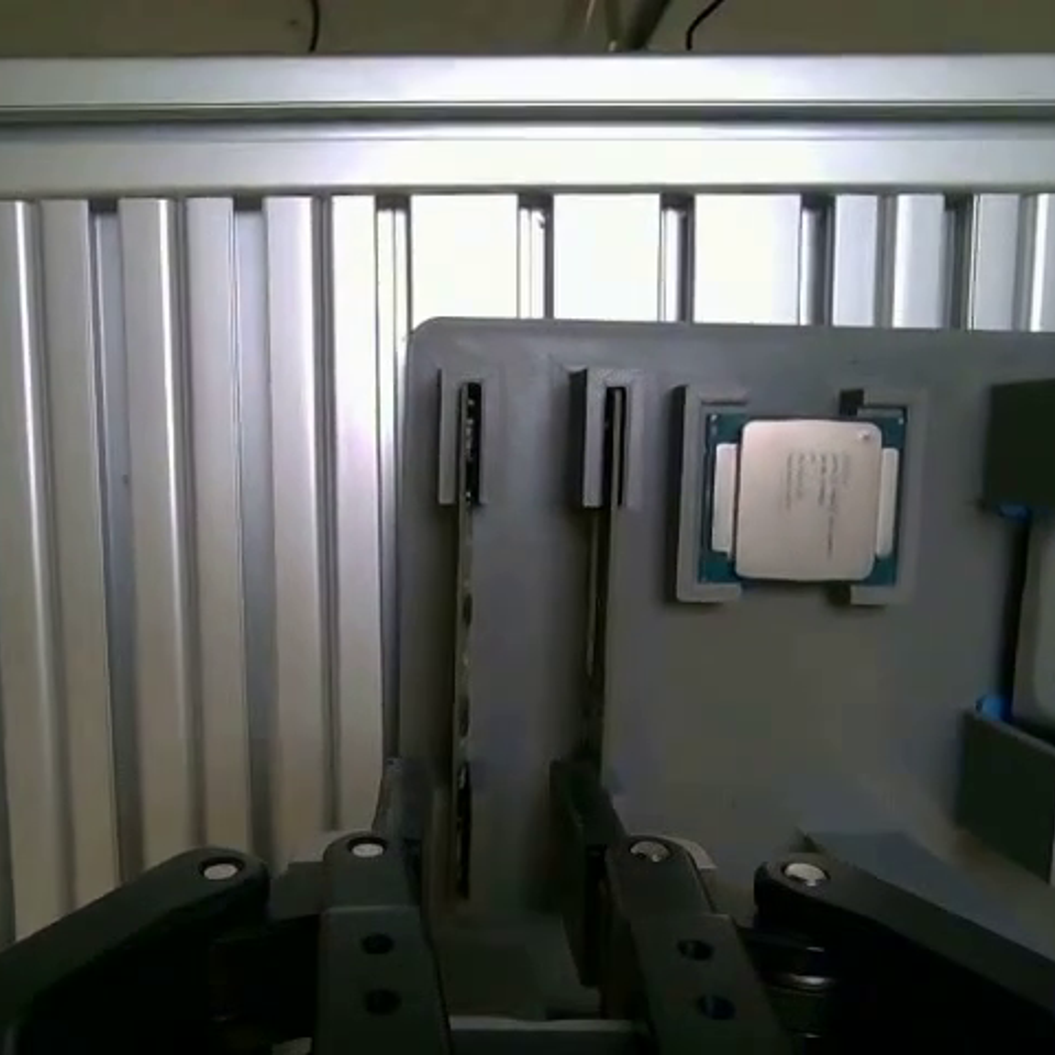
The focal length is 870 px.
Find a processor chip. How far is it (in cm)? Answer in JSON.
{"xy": [807, 473], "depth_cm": 22.5}
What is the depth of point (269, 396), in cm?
24.7
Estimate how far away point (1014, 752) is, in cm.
22.4
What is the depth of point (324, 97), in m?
0.236
